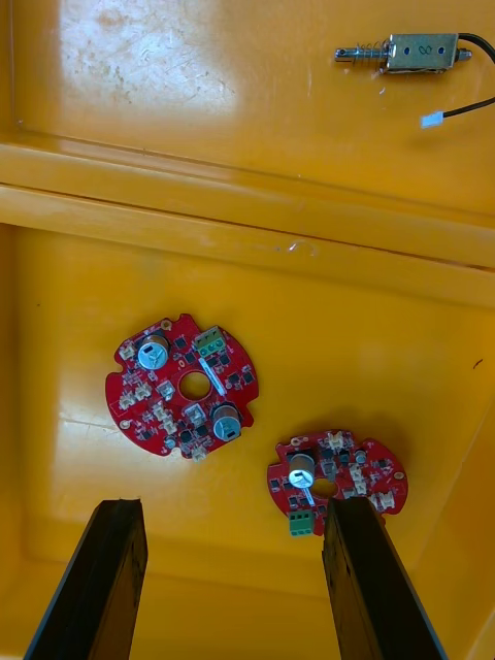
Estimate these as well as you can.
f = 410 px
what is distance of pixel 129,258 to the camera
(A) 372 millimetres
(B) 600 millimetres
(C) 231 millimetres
(C)
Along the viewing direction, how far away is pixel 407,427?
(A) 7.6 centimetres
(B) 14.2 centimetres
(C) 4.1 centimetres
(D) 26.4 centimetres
(D)
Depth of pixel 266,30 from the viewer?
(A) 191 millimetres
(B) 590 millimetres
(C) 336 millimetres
(A)
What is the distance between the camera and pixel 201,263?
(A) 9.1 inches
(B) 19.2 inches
(A)
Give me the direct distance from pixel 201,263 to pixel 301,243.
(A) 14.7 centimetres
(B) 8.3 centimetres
(B)
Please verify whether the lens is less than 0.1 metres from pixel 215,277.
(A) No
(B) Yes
(A)
